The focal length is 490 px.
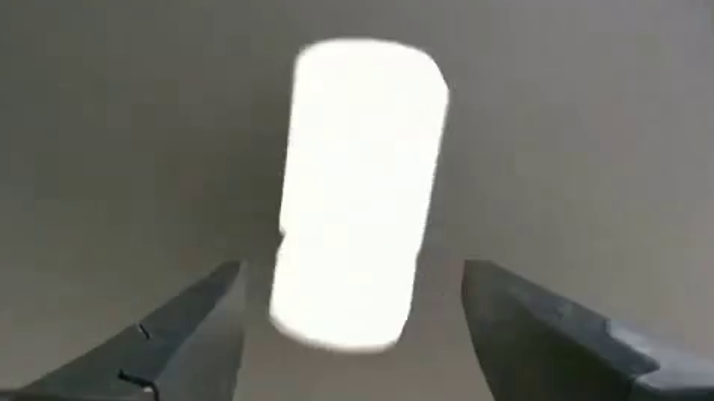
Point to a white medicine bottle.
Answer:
(357, 191)

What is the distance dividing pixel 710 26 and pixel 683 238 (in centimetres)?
5.8

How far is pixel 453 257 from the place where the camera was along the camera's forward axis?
13.8 cm

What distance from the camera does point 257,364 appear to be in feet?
0.446

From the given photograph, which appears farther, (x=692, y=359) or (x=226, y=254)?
(x=226, y=254)

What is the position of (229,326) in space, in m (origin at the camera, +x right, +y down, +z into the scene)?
(-0.023, 0.023, 0.087)

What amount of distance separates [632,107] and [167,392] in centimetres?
13.6

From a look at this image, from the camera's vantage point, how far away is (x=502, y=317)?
89 mm

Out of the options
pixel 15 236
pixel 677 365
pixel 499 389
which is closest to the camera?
pixel 677 365

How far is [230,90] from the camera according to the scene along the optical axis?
0.129 metres

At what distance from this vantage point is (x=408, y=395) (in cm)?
14.0

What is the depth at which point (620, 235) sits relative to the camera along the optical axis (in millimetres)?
141

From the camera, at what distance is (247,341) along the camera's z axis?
0.135 metres

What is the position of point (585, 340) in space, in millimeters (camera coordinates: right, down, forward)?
(32, 19, 70)

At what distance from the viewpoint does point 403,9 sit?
13.2cm

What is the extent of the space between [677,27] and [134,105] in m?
0.148

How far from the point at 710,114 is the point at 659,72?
19mm

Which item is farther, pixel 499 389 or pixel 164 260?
pixel 164 260
